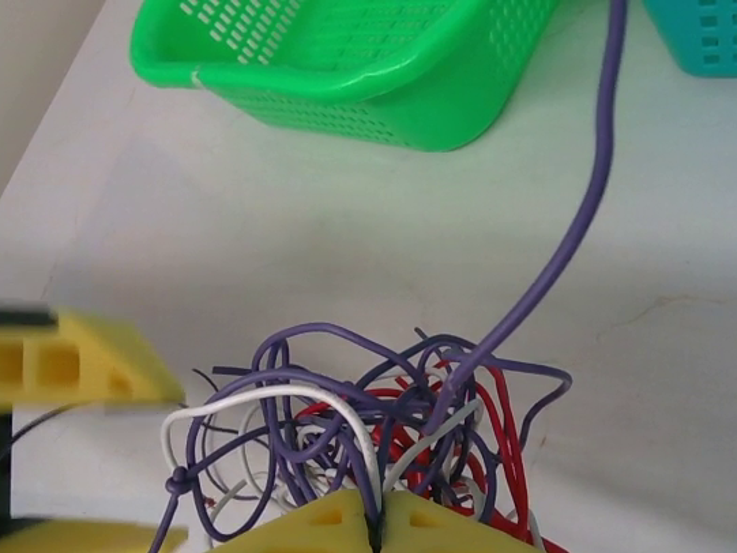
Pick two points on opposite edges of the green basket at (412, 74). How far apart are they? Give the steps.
Actual size ≈ 21.9 cm
Edges: (140, 75), (519, 75)
Size in the image = 519 - 140 = 379 px
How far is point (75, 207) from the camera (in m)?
0.512
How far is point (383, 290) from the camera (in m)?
0.292
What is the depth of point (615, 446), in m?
0.210
